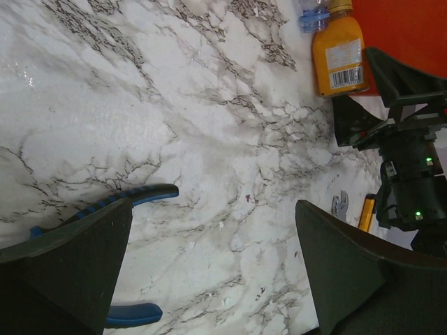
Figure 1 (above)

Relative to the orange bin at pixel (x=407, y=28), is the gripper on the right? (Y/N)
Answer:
N
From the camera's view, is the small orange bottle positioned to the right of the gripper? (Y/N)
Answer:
Y
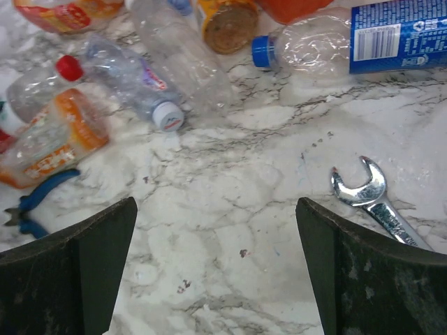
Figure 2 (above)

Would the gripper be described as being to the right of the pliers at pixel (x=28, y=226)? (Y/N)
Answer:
Y
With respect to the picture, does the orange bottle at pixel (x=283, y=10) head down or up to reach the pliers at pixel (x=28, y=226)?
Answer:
down
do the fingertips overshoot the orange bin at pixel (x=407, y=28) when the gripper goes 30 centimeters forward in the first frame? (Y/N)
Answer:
Y
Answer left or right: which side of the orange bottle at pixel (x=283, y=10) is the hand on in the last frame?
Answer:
left
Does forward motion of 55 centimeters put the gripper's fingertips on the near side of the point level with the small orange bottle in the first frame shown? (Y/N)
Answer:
N
